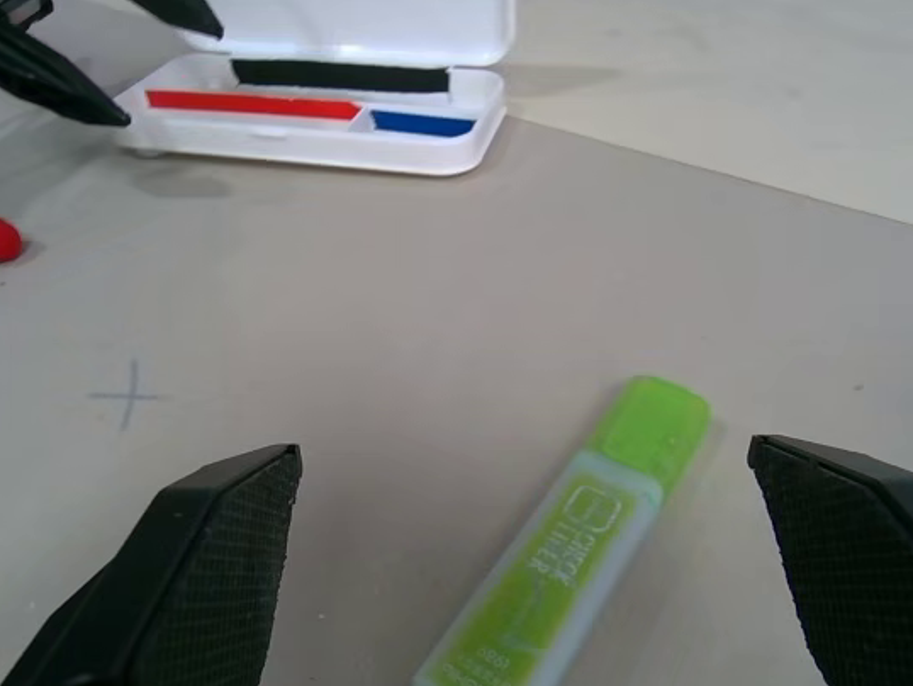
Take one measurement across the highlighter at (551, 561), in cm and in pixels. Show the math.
True span ≈ 2.5 cm
Endpoints: (516, 538), (608, 599)
Span in the image = √((608 − 516)² + (599 − 538)²) = 110 px
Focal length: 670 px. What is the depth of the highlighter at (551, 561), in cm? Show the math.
Depth = focal length × true span ÷ span in the image = 670 × 2.5 ÷ 110 = 15.2 cm
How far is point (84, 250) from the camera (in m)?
0.282
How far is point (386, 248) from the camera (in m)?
0.273
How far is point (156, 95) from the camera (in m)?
0.347
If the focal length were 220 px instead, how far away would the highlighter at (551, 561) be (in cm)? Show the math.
Depth = focal length × true span ÷ span in the image = 220 × 2.5 ÷ 110 = 5.0 cm
